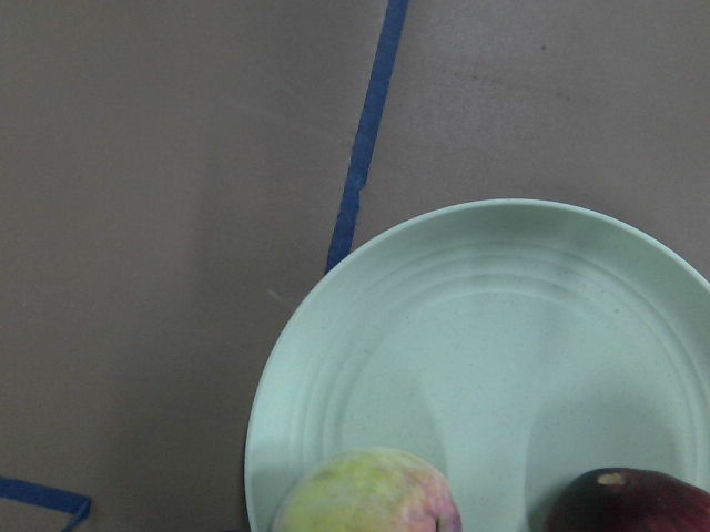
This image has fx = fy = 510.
Query: Compare the depth of the surface at (599, 481) and the surface at (506, 258). Which is farther?
Result: The surface at (506, 258).
Query: Length of the straight line joining the surface at (599, 481) and the surface at (80, 237), in cm?
Result: About 26.0 cm.
Query: Please compute the straight-line distance between the surface at (506, 258) and the surface at (213, 324). Give it in cm.
Result: About 14.3 cm.
Query: What is the distance between the surface at (558, 270) and the surface at (677, 421), measured point to point, in cm?
Result: About 8.8 cm.
Query: What's the camera's distance to the surface at (558, 270), in cm?
Result: About 23.7 cm.
Query: I'd like the distance from the camera to the surface at (213, 324). Give it in cm.
Result: About 25.1 cm.
